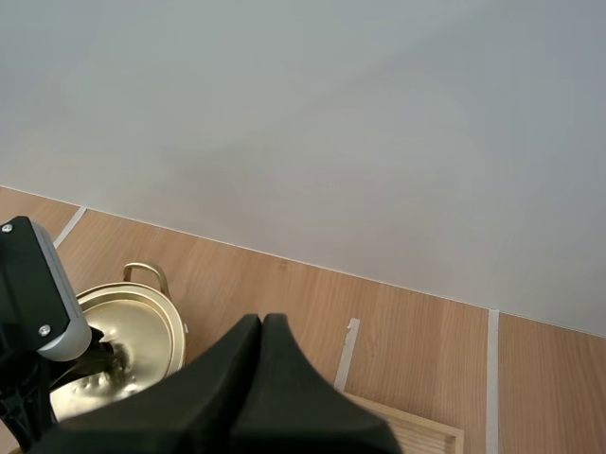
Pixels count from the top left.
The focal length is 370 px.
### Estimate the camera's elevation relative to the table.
0.441 m

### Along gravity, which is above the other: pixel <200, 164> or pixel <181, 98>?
pixel <181, 98>

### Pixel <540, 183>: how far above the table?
0.221 m

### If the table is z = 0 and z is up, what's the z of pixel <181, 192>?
0.100 m

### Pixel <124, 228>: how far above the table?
0.000 m

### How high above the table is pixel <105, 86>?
0.246 m

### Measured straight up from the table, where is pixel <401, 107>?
0.270 m

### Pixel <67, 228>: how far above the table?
0.000 m

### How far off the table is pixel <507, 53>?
0.318 m

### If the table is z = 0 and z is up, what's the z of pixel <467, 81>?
0.297 m

